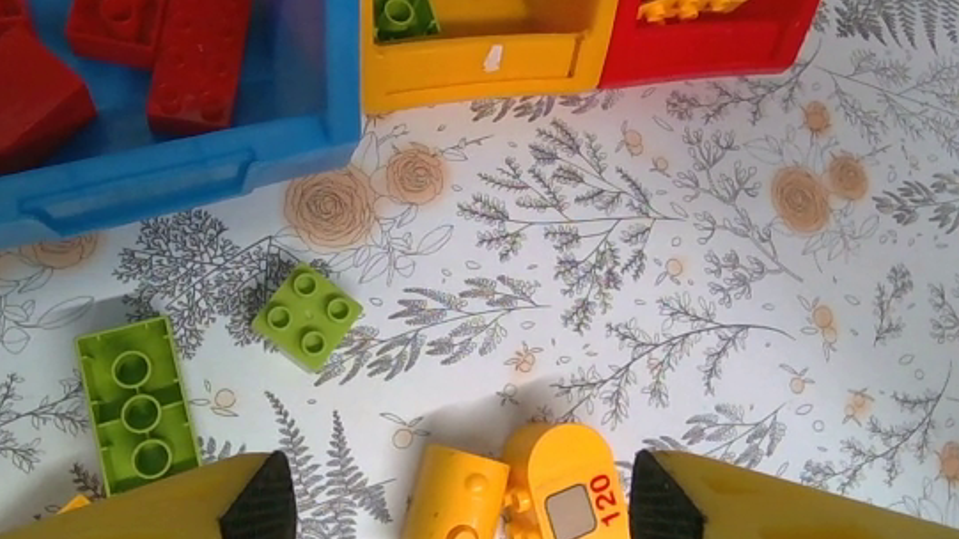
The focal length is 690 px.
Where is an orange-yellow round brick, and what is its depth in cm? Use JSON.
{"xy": [452, 516], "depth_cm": 25.7}
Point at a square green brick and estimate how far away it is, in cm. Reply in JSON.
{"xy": [305, 316], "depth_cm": 26.8}
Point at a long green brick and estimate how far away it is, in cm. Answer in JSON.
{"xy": [135, 399], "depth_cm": 24.1}
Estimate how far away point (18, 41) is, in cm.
24.5
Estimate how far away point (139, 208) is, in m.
0.25
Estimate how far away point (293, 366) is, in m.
0.28
